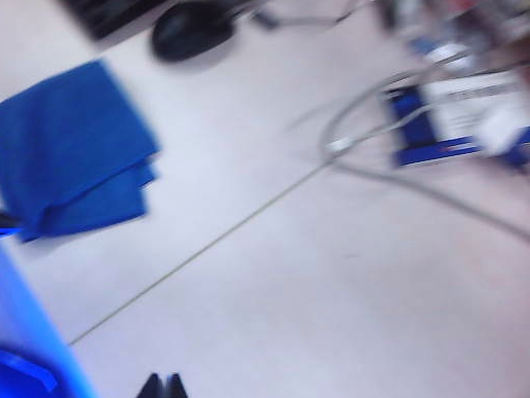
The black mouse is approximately 61 millimetres in width.
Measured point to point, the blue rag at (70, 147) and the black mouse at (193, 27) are 199 millimetres apart.
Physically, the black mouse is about 103 millimetres in length.
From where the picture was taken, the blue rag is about 501 millimetres away.
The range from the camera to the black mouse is 544 millimetres.
